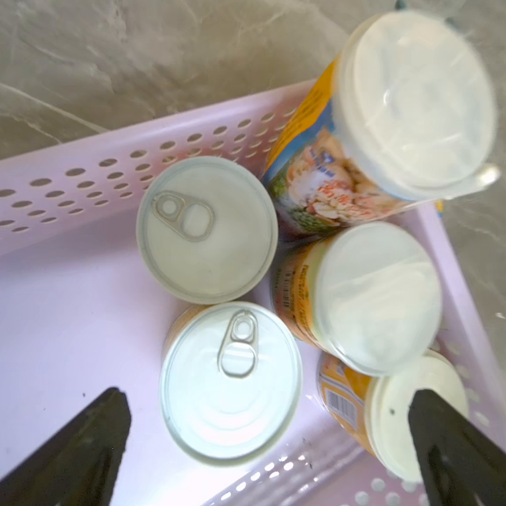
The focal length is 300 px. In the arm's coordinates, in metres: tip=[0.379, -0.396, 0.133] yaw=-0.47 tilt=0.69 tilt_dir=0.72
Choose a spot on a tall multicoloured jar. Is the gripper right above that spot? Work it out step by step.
Tall multicoloured jar: at (413, 102)
Going straight down, the gripper lands at: (228, 360)
Offset right in the picture ≈ 0.047 m
Offset up in the picture ≈ 0.095 m
Picture right, in the arm's axes = (cos(yaw), sin(yaw)) = (cos(-0.47), sin(-0.47)) = (0.892, -0.453)
Picture up, in the arm's axes = (-sin(yaw), cos(yaw)) = (0.453, 0.892)
Move = offset right · picture right + offset up · picture up = 0.047 · (0.892, -0.453) + 0.095 · (0.453, 0.892) = (0.085, 0.063) m
Target = tip + move = (0.379, -0.396) + (0.085, 0.063) = (0.464, -0.333) m
Length of the move = √(0.085² + 0.063²) = 0.106 m
Lined up (within 0.02 m)? 0.106 ≥ 0.02, so no
